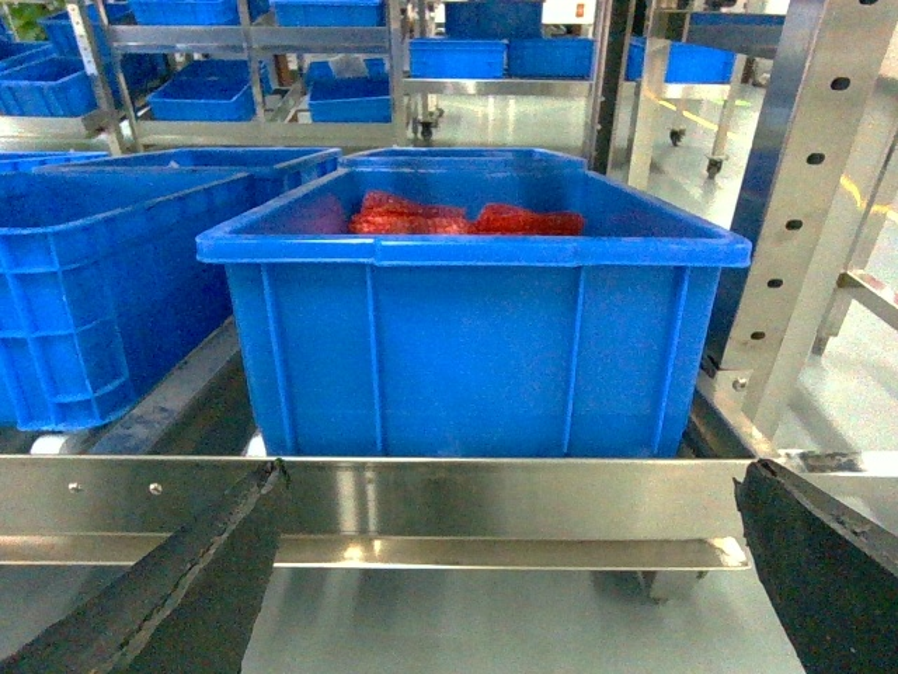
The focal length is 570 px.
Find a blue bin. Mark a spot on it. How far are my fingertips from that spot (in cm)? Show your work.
Where the fingertips would meet: pixel (508, 477), depth ≈ 10.1 cm
Blue bin: pixel (387, 344), depth ≈ 36.9 cm
Ahead = object depth − fingertip depth = 36.9 − 10.1 = 26.8 cm
Right of the fingertips ≈ -5.5 cm
Down from the fingertips ≈ -2.6 cm
Total distance = √(ahead² + right² + down²) = √(26.8² + (-5.5)² + (-2.6)²) = 27.5 cm
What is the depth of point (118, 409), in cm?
45.9
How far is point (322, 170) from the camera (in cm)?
101.5
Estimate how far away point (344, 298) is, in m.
0.355
